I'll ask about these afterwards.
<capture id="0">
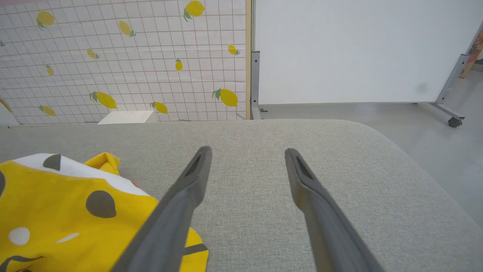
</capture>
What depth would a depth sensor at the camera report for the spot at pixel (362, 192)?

247mm.

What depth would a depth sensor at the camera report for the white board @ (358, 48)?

920mm.

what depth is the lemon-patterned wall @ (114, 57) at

762mm.

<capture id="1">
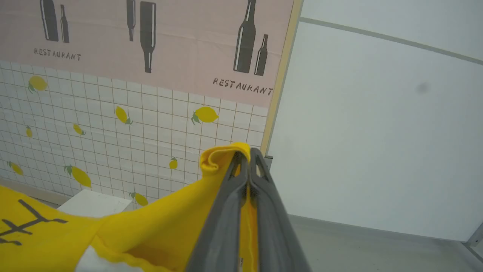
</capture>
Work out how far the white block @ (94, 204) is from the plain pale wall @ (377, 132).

1139mm.

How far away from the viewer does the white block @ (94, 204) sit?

694mm.

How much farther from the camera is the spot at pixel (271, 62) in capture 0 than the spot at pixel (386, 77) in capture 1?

311mm.

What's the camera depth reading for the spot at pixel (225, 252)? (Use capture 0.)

182mm.

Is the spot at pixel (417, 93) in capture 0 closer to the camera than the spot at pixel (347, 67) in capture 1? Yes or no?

No.

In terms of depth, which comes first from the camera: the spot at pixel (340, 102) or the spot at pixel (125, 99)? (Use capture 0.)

The spot at pixel (125, 99).

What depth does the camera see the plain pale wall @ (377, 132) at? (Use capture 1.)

719mm.

